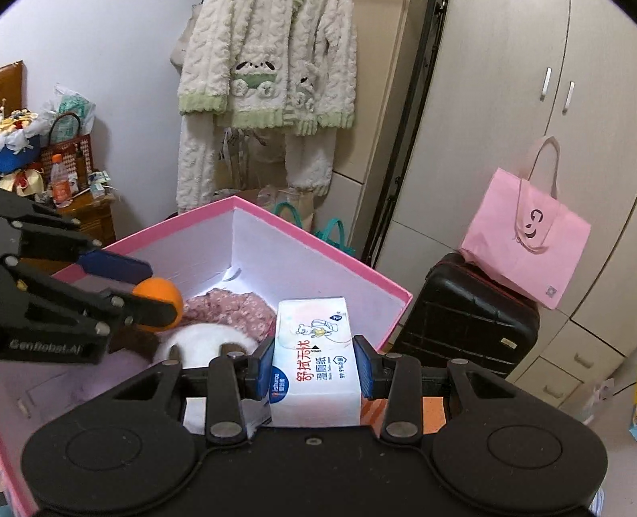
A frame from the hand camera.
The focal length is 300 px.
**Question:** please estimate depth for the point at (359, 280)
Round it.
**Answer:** The depth is 24 centimeters.

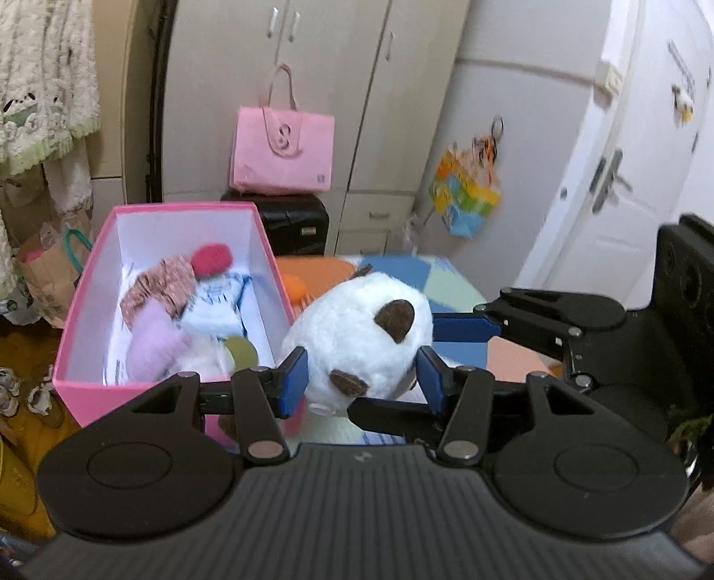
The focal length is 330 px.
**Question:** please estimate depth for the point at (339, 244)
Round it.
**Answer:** The depth is 143 centimeters.

